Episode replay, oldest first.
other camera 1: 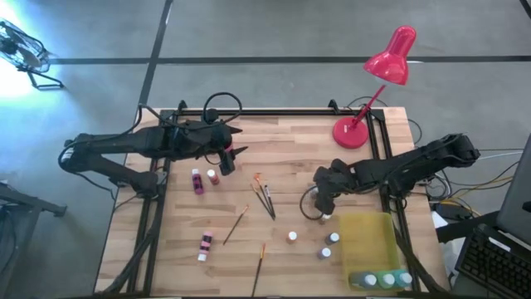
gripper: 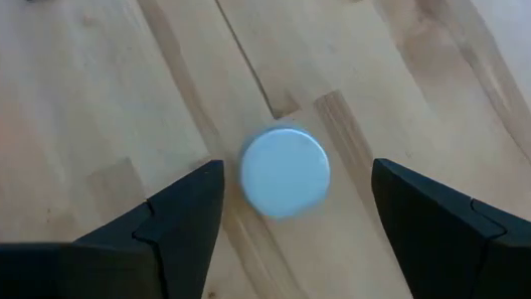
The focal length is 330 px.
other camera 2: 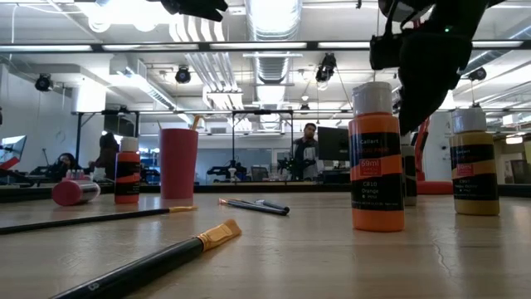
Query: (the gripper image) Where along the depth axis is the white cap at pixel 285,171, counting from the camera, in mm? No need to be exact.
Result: 96 mm
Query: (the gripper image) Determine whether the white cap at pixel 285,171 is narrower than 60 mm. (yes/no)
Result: yes
